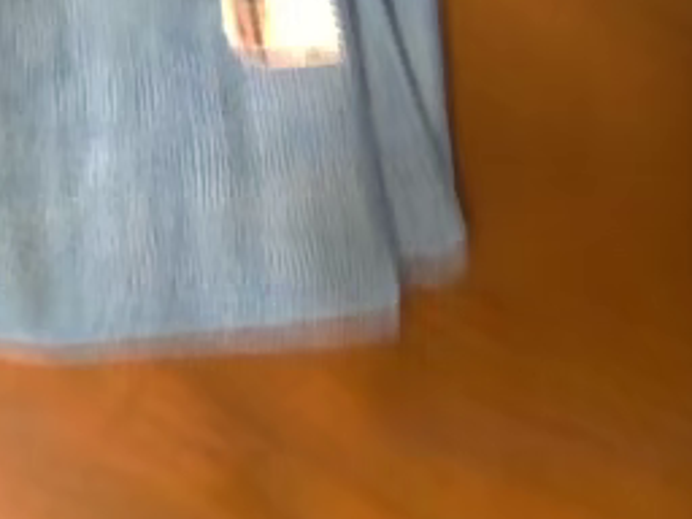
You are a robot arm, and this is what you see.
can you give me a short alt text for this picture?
A blurry close-up of light blue fabric lying on a brown surface.
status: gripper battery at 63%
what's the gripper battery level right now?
63%
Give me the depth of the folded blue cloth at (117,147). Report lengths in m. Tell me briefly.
0.241 meters.
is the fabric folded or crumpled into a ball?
folded, lying fairly flat
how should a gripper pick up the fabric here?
Pinch it gently near an edge, catching all the layers so it doesn't come unfolded.
